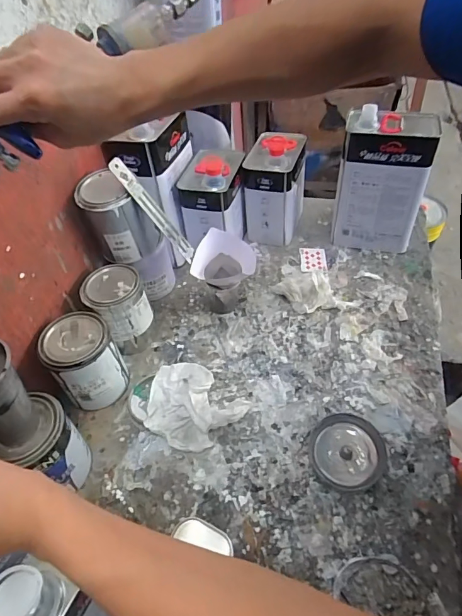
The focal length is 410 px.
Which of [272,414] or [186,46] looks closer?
[186,46]

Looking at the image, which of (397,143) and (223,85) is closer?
(223,85)

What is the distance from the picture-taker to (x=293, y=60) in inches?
13.57

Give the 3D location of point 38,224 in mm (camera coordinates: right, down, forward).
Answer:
(-292, -126, 615)

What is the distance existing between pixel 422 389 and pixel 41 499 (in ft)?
1.947

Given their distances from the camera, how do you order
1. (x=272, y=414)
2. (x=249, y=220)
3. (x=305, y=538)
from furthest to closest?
(x=249, y=220), (x=272, y=414), (x=305, y=538)

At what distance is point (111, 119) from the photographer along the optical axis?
0.345m

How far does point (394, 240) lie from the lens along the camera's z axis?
88.9 cm

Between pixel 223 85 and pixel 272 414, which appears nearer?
pixel 223 85

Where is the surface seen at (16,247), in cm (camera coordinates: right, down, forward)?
(-30.3, -8.5, 57.3)

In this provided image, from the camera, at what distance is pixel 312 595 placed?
0.809 ft

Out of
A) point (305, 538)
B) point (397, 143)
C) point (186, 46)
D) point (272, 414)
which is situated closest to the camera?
point (186, 46)

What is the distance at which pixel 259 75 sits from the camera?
1.152 ft

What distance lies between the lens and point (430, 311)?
77.9 centimetres

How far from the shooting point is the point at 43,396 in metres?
0.550

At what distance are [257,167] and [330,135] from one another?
0.496 meters

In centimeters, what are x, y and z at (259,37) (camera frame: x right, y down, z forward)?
(2.3, -22.3, 33.5)

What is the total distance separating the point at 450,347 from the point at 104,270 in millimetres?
1600

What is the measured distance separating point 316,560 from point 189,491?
191 millimetres

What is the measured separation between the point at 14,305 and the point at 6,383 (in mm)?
189

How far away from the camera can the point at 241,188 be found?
0.845 metres

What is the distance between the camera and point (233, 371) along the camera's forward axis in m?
0.713

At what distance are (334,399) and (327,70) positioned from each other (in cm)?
47.3
